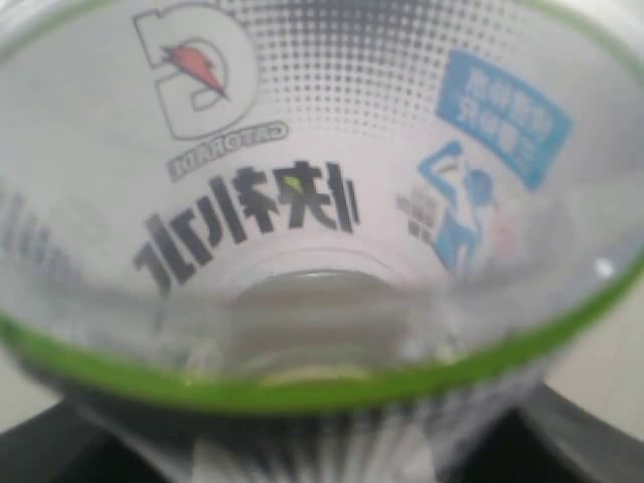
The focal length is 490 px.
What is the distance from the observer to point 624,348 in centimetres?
18.5

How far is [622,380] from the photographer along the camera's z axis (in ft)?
0.583

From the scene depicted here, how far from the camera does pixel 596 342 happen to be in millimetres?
187

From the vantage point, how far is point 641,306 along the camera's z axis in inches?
7.69

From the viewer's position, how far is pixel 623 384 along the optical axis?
0.580 ft

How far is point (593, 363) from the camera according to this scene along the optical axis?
7.16 inches

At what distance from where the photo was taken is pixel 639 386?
0.176m

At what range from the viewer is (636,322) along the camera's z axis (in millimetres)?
191
